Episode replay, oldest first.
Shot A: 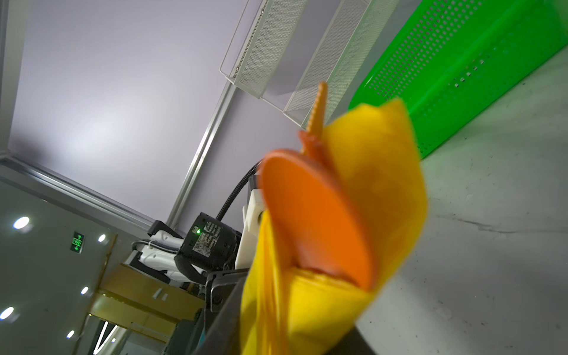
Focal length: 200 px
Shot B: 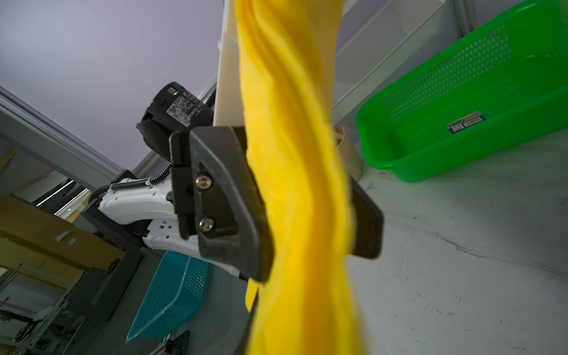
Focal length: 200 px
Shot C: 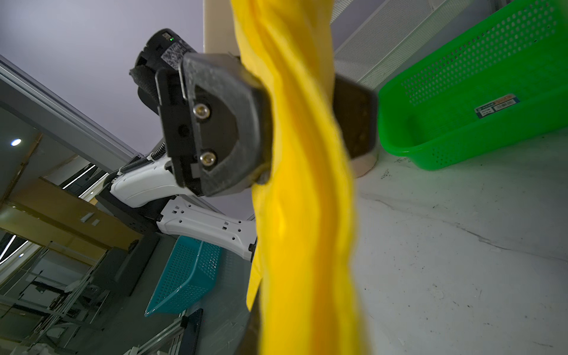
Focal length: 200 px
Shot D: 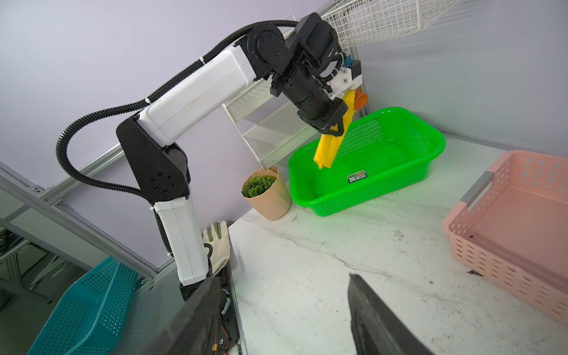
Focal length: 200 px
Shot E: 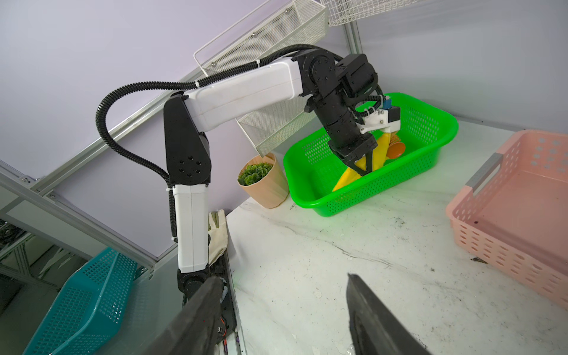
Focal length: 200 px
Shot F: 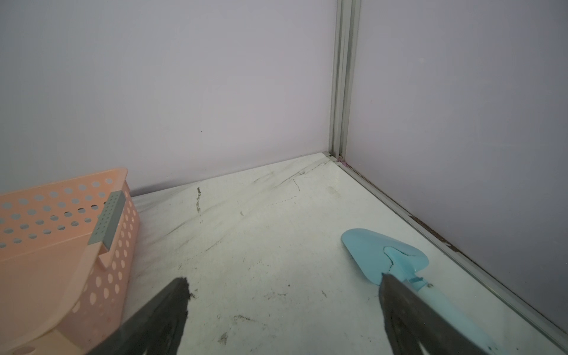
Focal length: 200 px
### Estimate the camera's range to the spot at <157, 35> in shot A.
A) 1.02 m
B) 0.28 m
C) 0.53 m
C

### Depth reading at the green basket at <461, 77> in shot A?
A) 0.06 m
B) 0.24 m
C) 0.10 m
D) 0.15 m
B

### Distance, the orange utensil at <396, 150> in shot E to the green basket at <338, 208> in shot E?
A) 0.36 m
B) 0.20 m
B

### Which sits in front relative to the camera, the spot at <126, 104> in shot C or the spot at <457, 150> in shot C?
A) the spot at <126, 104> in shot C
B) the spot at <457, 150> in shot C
B

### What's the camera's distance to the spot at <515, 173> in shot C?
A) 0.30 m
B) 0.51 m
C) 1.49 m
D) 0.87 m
A

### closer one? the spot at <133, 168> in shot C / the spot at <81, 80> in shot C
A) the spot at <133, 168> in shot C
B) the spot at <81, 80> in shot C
A

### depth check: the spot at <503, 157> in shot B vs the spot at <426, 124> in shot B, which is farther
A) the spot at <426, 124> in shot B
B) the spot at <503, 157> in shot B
A

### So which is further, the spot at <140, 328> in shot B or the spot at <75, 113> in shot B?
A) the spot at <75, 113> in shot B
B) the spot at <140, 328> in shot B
B

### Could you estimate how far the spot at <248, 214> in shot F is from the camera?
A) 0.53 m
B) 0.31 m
B

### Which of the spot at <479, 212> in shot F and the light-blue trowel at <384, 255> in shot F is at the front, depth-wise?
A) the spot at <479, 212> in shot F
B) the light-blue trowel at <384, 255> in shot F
B

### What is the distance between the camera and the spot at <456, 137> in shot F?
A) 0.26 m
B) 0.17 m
A

